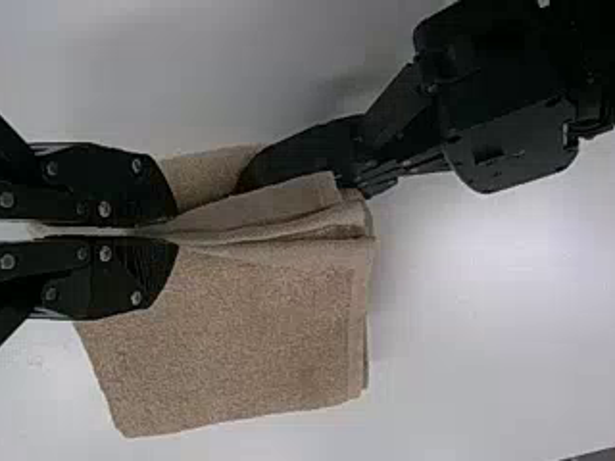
Input: Pixel <323, 377> is less than 0.2 meters from camera, true?
Output: no
Input: Seen from the camera, which is farther off, pixel <537, 354> or pixel <439, 39>?
Output: pixel <537, 354>
Input: Depth reading at pixel <196, 77>? No need to be exact.
Output: 0.23 meters
